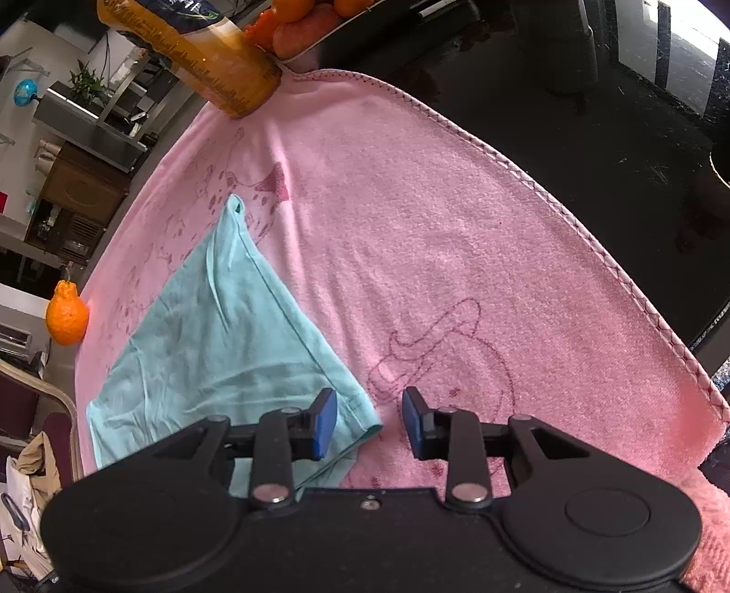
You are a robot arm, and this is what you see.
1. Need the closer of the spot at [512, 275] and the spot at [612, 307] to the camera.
the spot at [612, 307]
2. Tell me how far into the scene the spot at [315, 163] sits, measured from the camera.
24.3 cm
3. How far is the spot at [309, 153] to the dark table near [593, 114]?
21.3 cm
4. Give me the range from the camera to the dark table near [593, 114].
14.9 cm
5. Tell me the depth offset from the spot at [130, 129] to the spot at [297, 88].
-124.7 cm
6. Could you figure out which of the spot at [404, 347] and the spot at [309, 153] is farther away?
the spot at [309, 153]
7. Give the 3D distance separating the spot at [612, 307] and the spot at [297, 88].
33.6 cm
